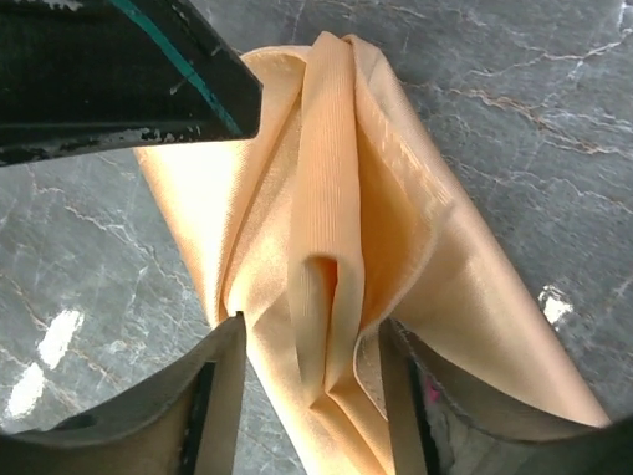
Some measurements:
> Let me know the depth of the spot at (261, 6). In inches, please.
6.5 in
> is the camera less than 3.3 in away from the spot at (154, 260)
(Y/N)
N
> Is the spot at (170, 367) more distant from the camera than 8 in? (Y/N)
N
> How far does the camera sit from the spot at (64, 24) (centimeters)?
8.0 cm
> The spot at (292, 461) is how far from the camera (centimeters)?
17.7 cm
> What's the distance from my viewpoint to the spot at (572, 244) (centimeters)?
13.9 cm
